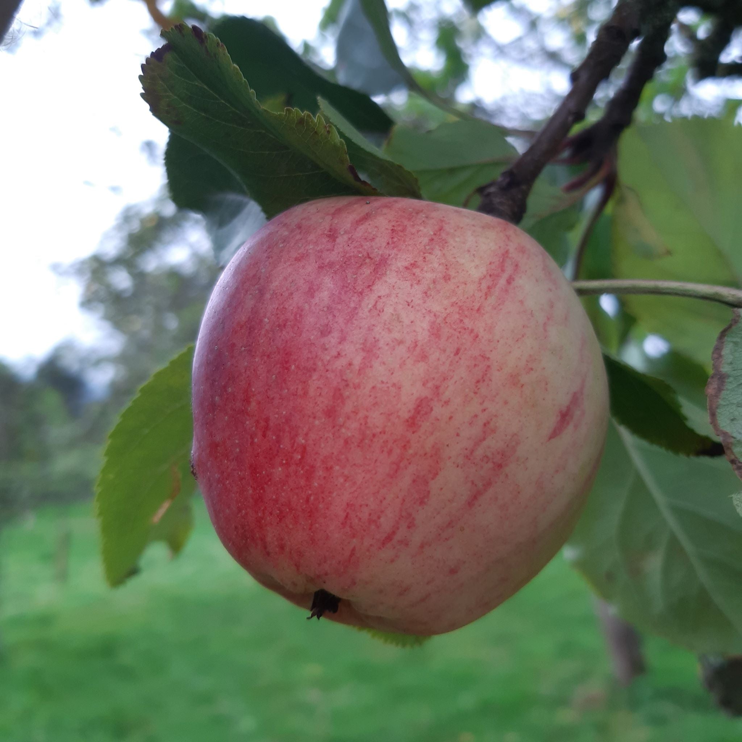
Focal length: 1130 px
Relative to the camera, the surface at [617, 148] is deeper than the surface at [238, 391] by 76mm.
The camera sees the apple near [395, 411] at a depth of 175mm.
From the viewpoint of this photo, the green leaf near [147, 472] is 240mm away.
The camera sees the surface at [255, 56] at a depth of 243mm.
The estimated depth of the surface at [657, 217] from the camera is 258mm.
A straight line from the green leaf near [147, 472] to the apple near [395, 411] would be 84mm long.
